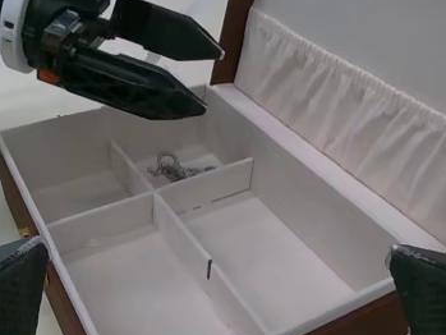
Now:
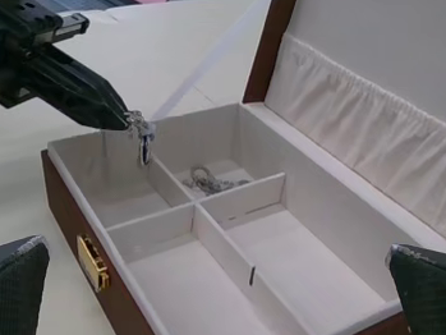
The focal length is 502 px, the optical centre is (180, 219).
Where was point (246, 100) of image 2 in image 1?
[213, 81]
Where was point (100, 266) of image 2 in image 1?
hidden
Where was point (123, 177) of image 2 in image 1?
[81, 166]
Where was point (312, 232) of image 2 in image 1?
[281, 219]
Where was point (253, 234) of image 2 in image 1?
[217, 224]
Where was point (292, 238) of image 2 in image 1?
[259, 227]
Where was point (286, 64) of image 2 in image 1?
[254, 41]
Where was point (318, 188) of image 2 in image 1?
[286, 173]
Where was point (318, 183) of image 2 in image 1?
[286, 167]
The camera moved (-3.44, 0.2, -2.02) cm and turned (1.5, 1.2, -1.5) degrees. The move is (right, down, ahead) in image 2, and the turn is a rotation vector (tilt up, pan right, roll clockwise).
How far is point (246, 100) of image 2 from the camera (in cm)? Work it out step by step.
In image 1: (213, 81)
Lens distortion: small
Corrected for the turn = (213, 81) rotated by (-1.5, -1.2, 1.5) degrees = (206, 96)
Shift in x = 206 − 246 = -40 px
Pixels from centre = 206 − 180 = 26 px
Depth = (focal length × move right − pixels from centre × move ahead) ÷ shift = (502 × (-3.44) − 26 × (-2.02)) ÷ (-40) = (-1726.88 − (-52.52)) ÷ (-40) = -1674.36 ÷ (-40) = 41.9 cm
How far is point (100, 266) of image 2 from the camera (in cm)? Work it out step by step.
In image 1: hidden, so can't triangulate
Estimated depth ≈ 27.1 cm
